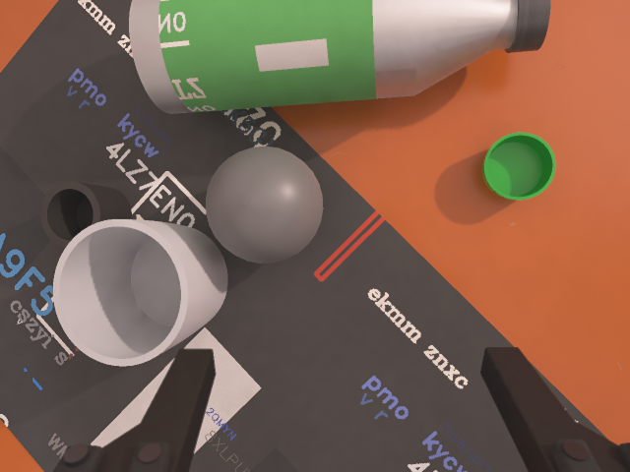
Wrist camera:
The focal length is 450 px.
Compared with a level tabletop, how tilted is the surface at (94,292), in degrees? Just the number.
88
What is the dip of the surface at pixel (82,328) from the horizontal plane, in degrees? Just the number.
90
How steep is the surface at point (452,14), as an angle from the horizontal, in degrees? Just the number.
29
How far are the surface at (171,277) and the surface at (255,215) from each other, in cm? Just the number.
10
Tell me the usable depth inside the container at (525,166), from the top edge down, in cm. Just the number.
1
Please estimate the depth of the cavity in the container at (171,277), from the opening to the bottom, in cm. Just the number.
6
